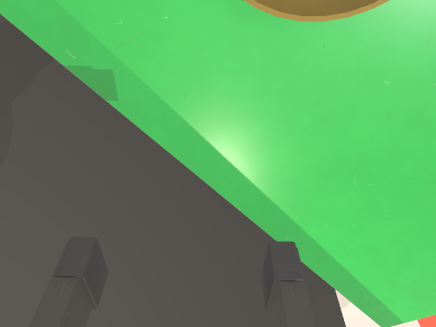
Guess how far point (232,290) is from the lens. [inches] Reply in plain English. From the viewpoint of this photo, point (232,290) is 15.2 inches away.
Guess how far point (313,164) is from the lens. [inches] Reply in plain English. From the viewpoint of this photo, point (313,164) is 12.2 inches away.
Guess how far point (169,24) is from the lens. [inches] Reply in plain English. From the viewpoint of this photo, point (169,24) is 8.8 inches away.
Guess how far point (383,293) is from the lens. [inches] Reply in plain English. From the viewpoint of this photo, point (383,293) is 18.9 inches away.
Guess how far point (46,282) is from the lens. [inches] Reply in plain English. From the viewpoint of this photo, point (46,282) is 8.7 inches away.
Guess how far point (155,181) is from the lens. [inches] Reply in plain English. From the viewpoint of this photo, point (155,181) is 14.8 inches away.
